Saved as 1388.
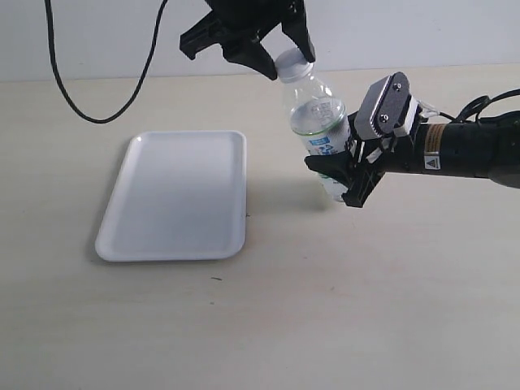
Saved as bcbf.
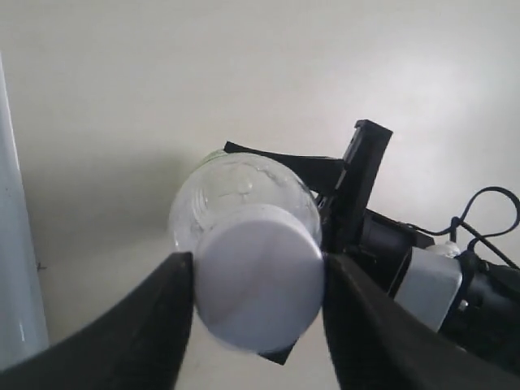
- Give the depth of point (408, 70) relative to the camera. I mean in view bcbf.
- ~46.8 cm.
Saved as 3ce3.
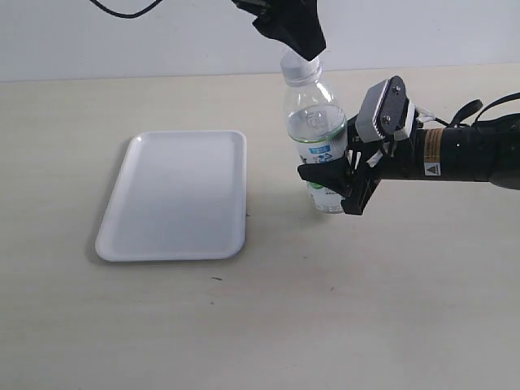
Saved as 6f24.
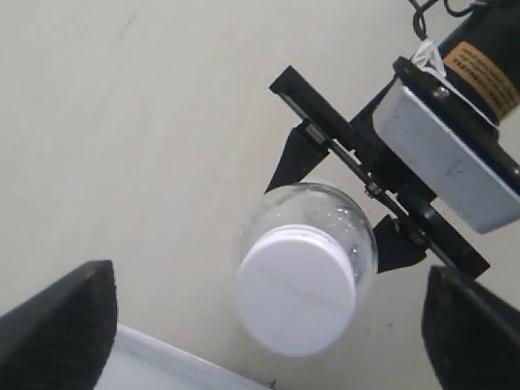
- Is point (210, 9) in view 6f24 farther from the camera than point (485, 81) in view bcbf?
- No.
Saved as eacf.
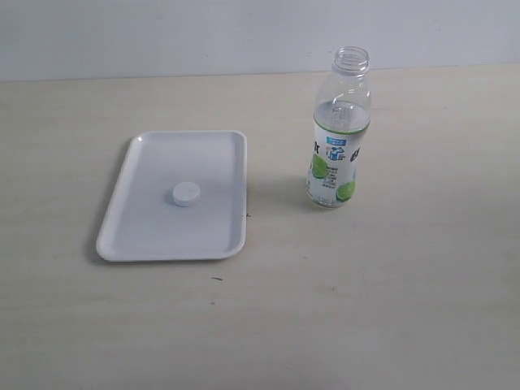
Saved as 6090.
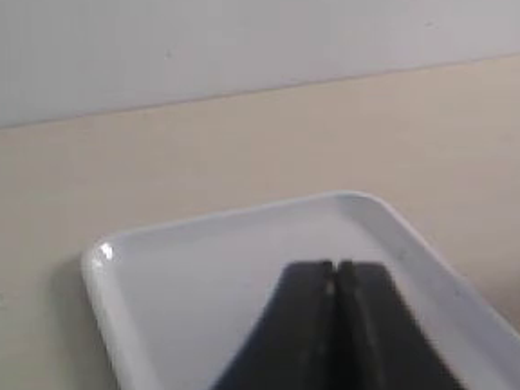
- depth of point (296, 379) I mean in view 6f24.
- ~36.7 cm.
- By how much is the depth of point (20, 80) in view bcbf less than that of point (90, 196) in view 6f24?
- 12.8 cm.
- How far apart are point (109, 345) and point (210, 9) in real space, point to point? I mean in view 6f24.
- ~39.7 cm.
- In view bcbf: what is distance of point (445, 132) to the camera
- ~50.6 cm.
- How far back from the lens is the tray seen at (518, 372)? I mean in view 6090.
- ~44.0 cm.
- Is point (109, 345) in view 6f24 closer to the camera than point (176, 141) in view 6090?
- Yes.
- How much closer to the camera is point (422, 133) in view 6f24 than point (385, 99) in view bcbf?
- 26.1 cm.
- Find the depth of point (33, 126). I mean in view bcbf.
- ~28.0 cm.
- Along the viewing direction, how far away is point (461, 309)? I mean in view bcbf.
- ~24.3 cm.
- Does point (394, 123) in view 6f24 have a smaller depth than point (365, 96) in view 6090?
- Yes.
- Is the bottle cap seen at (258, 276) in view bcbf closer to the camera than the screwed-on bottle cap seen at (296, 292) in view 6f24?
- Yes.
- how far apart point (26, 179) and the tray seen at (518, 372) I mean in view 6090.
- ~34.8 cm.
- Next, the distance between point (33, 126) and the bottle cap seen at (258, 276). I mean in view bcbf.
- ~23.8 cm.
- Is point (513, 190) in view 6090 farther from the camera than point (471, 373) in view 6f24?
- Yes.
